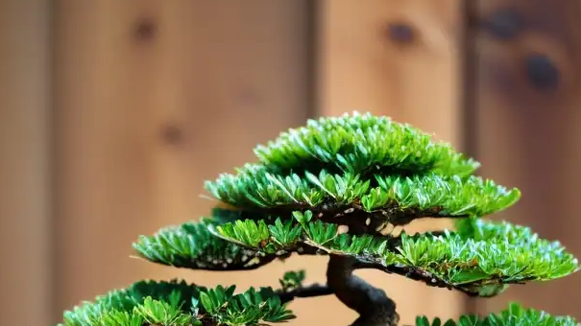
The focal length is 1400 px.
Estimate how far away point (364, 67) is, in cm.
124.8
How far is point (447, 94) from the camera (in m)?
1.250
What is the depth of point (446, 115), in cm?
125.0
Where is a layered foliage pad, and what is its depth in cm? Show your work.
Pixel: (399, 254)
Endpoints: (143, 238), (576, 262)
Span in pixels = sqrt((576 - 143)**2 + (262 - 238)**2) = 434 px
Physical span ~ 26.9 cm
Depth = focal length * physical span / span in pixels = 1400 * 26.9 / 434 = 86.8 cm
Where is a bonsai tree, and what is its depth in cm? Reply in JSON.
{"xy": [356, 231], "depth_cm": 91.5}
